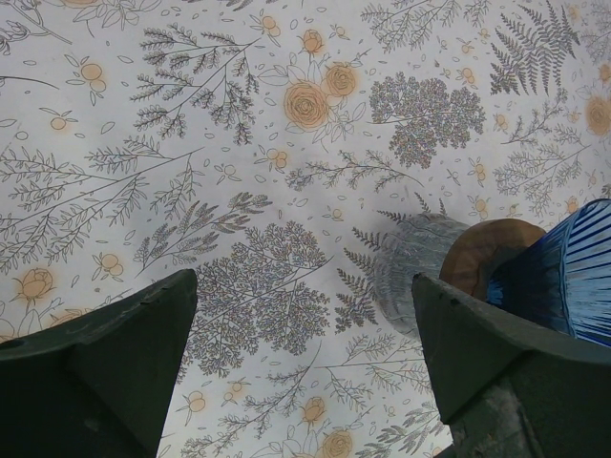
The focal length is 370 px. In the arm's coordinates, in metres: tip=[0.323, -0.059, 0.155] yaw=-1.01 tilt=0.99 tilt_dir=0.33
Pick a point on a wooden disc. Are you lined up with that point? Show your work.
Wooden disc: at (489, 243)
Where the gripper would land if lowered vertically: (240, 271)
Offset right in the picture: about 0.136 m
Offset up in the picture: about 0.021 m
Picture right, in the arm's axes = (cos(yaw), sin(yaw)) = (cos(-1.01), sin(-1.01)) = (0.532, -0.847)
Picture up, in the arm's axes = (-sin(yaw), cos(yaw)) = (0.847, 0.532)
Move = offset right * picture right + offset up * picture up = 0.136 * (0.532, -0.847) + 0.021 * (0.847, 0.532) = (0.090, -0.104) m
Goal = tip + move = (0.323, -0.059) + (0.090, -0.104) = (0.413, -0.163) m
Distance to move = sqrt(0.090^2 + (-0.104)^2) = 0.138 m
Lined up (within 0.02 m)? 0.138 >= 0.02, so no
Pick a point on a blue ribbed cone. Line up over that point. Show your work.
Blue ribbed cone: at (557, 285)
Where the gripper would land if lowered vertically: (240, 271)
Offset right in the picture: about 0.122 m
Offset up in the picture: about -0.002 m
Picture right, in the arm's axes = (cos(yaw), sin(yaw)) = (cos(-1.01), sin(-1.01)) = (0.532, -0.847)
Picture up, in the arm's axes = (-sin(yaw), cos(yaw)) = (0.847, 0.532)
Move = offset right * picture right + offset up * picture up = 0.122 * (0.532, -0.847) + (-0.002) * (0.847, 0.532) = (0.063, -0.104) m
Goal = tip + move = (0.323, -0.059) + (0.063, -0.104) = (0.386, -0.163) m
Distance to move = sqrt(0.063^2 + (-0.104)^2) = 0.122 m
Already lined up (within 0.02 m)? 0.122 >= 0.02, so no
